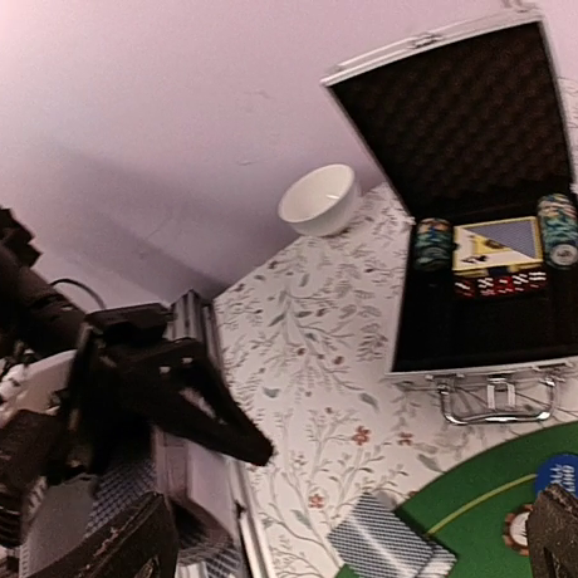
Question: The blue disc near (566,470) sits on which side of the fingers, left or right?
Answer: The blue disc near (566,470)? right.

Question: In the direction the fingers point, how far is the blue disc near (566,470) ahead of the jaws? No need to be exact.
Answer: 14cm forward.

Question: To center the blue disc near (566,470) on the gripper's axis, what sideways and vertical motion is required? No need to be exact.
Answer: You'd move 17cm right and 15cm down.

